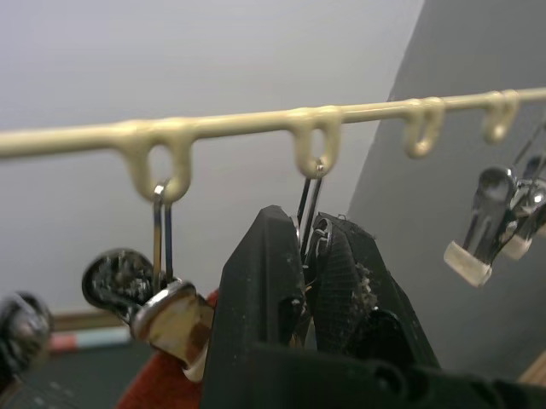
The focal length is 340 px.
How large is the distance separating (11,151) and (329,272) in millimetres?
85

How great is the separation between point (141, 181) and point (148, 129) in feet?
0.055

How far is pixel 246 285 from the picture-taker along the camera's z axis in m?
0.065

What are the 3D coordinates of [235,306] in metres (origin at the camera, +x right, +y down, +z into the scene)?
(-0.007, 0.019, 0.062)

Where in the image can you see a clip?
(309, 199)

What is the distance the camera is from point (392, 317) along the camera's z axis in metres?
0.062

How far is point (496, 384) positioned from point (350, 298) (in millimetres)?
27

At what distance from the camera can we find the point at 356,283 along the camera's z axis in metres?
0.068

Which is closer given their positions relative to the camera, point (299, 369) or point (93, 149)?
point (299, 369)

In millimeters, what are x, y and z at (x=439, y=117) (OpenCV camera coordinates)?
(63, -34, 125)

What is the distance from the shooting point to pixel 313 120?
100 millimetres

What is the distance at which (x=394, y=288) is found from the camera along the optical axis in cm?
6.8

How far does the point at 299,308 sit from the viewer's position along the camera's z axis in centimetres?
6.2

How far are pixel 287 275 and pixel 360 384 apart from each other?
0.024 meters

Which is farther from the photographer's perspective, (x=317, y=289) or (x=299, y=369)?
(x=317, y=289)

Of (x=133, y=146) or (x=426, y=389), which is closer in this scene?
(x=426, y=389)

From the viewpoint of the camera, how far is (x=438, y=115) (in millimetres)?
125

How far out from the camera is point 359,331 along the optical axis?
6.4 centimetres
